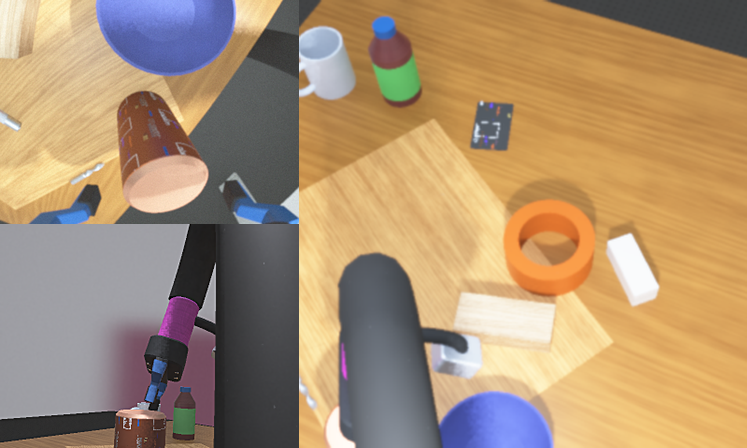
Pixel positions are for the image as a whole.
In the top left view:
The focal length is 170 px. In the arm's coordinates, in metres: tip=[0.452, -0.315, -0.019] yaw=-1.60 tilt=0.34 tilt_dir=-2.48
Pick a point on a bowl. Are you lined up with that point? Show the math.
Bowl: at (166, 11)
Spot straight below the gripper: (159, 184)
Error right in the picture ≈ 0.040 m
Error up in the picture ≈ 0.111 m
Picture right, in the arm's axes = (cos(yaw), sin(yaw)) = (cos(-1.60), sin(-1.60)) = (-0.029, -1.000)
Picture up, in the arm's axes = (-sin(yaw), cos(yaw)) = (1.000, -0.029)
Move = error right × picture right + error up × picture up = 0.040 × (-0.029, -1.000) + 0.111 × (1.000, -0.029) = (0.110, -0.043) m
Target = tip + move = (0.452, -0.315) + (0.110, -0.043) = (0.562, -0.358) m
Distance to move = √(0.110² + (-0.043)²) = 0.118 m
Lined up (within 0.02 m)? 0.118 ≥ 0.02, so no
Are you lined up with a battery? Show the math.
Battery: at (5, 118)
Spot straight below the gripper: (159, 184)
Error right in the picture ≈ -0.176 m
Error up in the picture ≈ 0.024 m
Picture right, in the arm's axes = (cos(yaw), sin(yaw)) = (cos(-1.60), sin(-1.60)) = (-0.029, -1.000)
Picture up, in the arm's axes = (-sin(yaw), cos(yaw)) = (1.000, -0.029)
Move = error right × picture right + error up × picture up = -0.176 × (-0.029, -1.000) + 0.024 × (1.000, -0.029) = (0.029, 0.175) m
Target = tip + move = (0.452, -0.315) + (0.029, 0.175) = (0.481, -0.140) m
Distance to move = √(0.029² + 0.175²) = 0.177 m
Lined up (within 0.02 m)? 0.177 ≥ 0.02, so no
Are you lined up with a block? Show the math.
Block: at (21, 11)
Spot straight below the gripper: (159, 184)
Error right in the picture ≈ -0.099 m
Error up in the picture ≈ 0.134 m
Picture right, in the arm's axes = (cos(yaw), sin(yaw)) = (cos(-1.60), sin(-1.60)) = (-0.029, -1.000)
Picture up, in the arm's axes = (-sin(yaw), cos(yaw)) = (1.000, -0.029)
Move = error right × picture right + error up × picture up = -0.099 × (-0.029, -1.000) + 0.134 × (1.000, -0.029) = (0.137, 0.095) m
Target = tip + move = (0.452, -0.315) + (0.137, 0.095) = (0.589, -0.220) m
Distance to move = √(0.137² + 0.095²) = 0.167 m
Lined up (within 0.02 m)? 0.167 ≥ 0.02, so no
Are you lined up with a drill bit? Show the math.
Drill bit: at (86, 173)
Spot straight below the gripper: (159, 184)
Error right in the picture ≈ -0.091 m
Error up in the picture ≈ -0.097 m, after correcting for the viewing angle (in raw pixels, the point is above the landing spot)
Picture right, in the arm's axes = (cos(yaw), sin(yaw)) = (cos(-1.60), sin(-1.60)) = (-0.029, -1.000)
Picture up, in the arm's axes = (-sin(yaw), cos(yaw)) = (1.000, -0.029)
Move = error right × picture right + error up × picture up = -0.091 × (-0.029, -1.000) + (-0.097) × (1.000, -0.029) = (-0.094, 0.094) m
Target = tip + move = (0.452, -0.315) + (-0.094, 0.094) = (0.358, -0.221) m
Distance to move = √((-0.094)² + 0.094²) = 0.133 m
Lined up (within 0.02 m)? 0.133 ≥ 0.02, so no
